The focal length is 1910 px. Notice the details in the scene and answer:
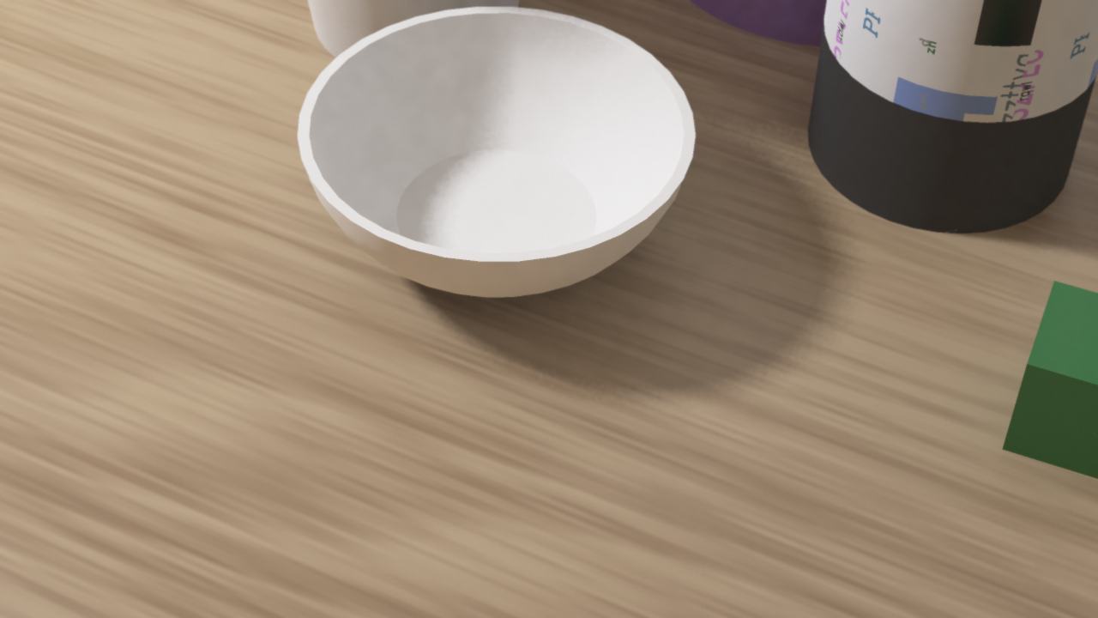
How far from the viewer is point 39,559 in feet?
1.464

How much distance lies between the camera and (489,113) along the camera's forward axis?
548 millimetres

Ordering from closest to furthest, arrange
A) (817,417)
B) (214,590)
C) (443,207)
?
(214,590)
(817,417)
(443,207)

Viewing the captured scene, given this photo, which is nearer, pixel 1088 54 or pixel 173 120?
pixel 1088 54

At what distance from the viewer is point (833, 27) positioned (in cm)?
52.0

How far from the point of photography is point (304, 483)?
0.464m

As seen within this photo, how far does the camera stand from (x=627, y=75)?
53.3 centimetres

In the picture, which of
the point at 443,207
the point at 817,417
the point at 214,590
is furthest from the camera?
the point at 443,207

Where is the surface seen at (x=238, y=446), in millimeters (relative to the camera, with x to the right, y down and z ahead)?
(-77, 34, 472)

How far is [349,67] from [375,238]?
2.76 inches

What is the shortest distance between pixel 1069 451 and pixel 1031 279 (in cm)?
6.7

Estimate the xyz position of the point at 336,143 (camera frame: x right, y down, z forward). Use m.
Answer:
(-0.058, -0.045, 0.521)

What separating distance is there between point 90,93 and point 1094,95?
0.301 meters

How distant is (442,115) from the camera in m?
0.546

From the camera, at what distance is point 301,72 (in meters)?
0.577

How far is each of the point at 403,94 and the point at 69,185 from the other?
0.319 ft

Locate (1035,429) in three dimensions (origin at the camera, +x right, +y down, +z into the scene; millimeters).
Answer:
(119, 29, 468)

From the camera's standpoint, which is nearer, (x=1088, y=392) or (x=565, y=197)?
(x=1088, y=392)

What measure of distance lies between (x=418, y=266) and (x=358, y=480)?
55 mm

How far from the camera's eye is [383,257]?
0.483 meters

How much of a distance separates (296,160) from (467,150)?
0.049 m

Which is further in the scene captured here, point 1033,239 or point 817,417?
point 1033,239

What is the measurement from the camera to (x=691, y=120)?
0.508 m
